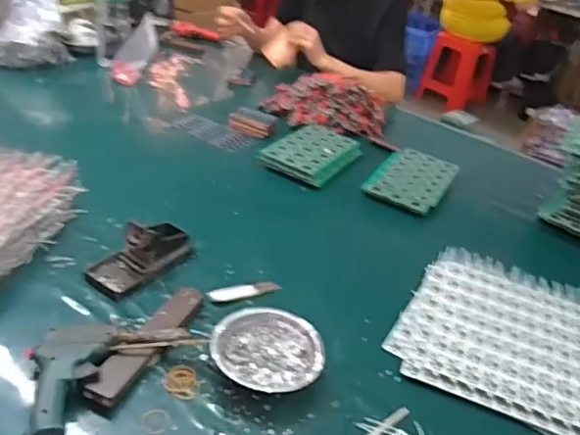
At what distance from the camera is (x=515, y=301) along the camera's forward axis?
2.636 feet

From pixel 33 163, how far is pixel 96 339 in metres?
0.363

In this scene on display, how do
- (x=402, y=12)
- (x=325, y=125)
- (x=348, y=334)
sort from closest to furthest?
(x=348, y=334)
(x=325, y=125)
(x=402, y=12)

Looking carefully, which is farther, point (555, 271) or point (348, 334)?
point (555, 271)

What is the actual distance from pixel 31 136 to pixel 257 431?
1.093 meters

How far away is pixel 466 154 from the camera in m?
1.251

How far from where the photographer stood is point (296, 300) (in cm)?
78.8

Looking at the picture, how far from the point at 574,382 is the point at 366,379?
269 millimetres

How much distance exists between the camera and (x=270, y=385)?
24.33 inches

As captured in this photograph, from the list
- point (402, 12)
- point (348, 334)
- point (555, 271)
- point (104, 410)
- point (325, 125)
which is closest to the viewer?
point (104, 410)

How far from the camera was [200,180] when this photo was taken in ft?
3.347

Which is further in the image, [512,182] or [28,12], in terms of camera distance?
[28,12]

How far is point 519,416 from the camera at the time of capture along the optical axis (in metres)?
0.657

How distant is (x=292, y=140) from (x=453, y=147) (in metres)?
0.403

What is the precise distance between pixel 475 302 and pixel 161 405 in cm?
45.8

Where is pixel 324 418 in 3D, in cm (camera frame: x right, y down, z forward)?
(3.9, 22.8, 62.2)

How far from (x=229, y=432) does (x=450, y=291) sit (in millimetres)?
387

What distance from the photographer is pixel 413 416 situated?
0.633 m

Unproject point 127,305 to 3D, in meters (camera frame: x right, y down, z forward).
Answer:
(-0.214, 0.116, 0.726)

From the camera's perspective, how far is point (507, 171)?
1.187 meters

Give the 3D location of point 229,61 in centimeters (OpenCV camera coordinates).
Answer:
(-17.6, -45.6, 160.5)

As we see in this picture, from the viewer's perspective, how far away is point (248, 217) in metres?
0.917
